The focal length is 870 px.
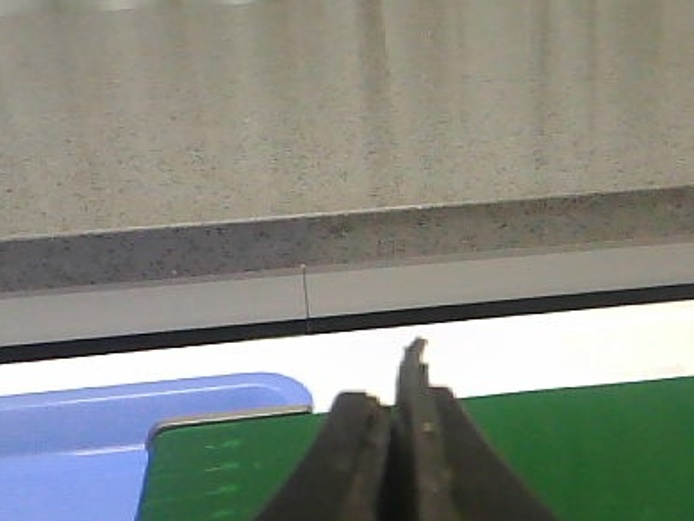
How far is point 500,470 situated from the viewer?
88mm

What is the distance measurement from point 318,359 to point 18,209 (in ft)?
0.750

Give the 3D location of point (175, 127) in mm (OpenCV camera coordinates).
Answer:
(-144, -112, 744)

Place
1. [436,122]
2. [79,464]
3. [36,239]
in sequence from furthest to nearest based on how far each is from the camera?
[436,122], [36,239], [79,464]

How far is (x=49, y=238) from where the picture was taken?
57.6cm

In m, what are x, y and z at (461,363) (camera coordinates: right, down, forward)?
(0.077, 0.069, 0.584)

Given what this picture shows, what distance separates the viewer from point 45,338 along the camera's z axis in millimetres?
623

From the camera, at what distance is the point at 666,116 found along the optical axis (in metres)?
0.689

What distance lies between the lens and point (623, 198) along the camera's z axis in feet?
1.907

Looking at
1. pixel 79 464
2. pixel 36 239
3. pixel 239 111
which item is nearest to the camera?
pixel 79 464

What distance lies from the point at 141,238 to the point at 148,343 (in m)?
0.088

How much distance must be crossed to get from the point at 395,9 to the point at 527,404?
2.492ft

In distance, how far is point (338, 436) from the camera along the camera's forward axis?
0.100 meters

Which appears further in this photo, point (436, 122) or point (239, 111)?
point (239, 111)

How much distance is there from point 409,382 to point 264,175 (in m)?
0.538

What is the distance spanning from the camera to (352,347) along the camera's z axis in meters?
0.607

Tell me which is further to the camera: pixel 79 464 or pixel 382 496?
pixel 79 464

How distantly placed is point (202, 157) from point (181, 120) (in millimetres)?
93

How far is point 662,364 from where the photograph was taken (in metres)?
0.566

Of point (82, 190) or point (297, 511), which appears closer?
point (297, 511)

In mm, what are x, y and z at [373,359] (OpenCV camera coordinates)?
(18, 67, 592)

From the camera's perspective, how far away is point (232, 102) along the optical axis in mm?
794

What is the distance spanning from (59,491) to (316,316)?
208mm
